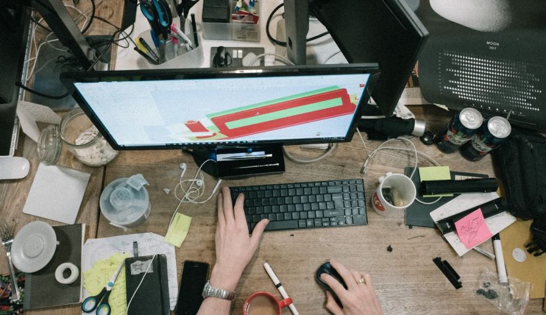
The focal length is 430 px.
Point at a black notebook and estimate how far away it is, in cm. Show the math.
Position in the image: (46, 276)
Opposite edges: (40, 307), (80, 224)
Span in the image = √((80 − 40)² + (307 − 224)²) = 92 px
Actual span ≈ 25.5 cm
Distance from the camera = focal length × actual span / span in the image = 430 × 25.5 / 92 = 119.2 cm
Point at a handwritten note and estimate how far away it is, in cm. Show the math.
Position in the image: (126, 247)
Opposite edges: (84, 246), (175, 263)
Span in the image = √((175 − 84)² + (263 − 246)²) = 93 px
Actual span ≈ 26.6 cm
Distance from the camera = focal length × actual span / span in the image = 430 × 26.6 / 93 = 123.0 cm
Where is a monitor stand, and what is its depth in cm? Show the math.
Position in the image: (240, 160)
Opposite edges: (193, 159), (284, 160)
Span in the image = √((284 − 193)² + (160 − 159)²) = 91 px
Actual span ≈ 27.8 cm
Distance from the camera = focal length × actual span / span in the image = 430 × 27.8 / 91 = 131.4 cm
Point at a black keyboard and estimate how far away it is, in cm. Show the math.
Position in the image: (304, 204)
Opposite edges: (234, 203), (365, 203)
Span in the image = 365 − 234 = 131 px
Actual span ≈ 39.2 cm
Distance from the camera = focal length × actual span / span in the image = 430 × 39.2 / 131 = 128.7 cm
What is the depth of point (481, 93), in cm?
136.4
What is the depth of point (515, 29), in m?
1.419
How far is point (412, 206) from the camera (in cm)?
129.5
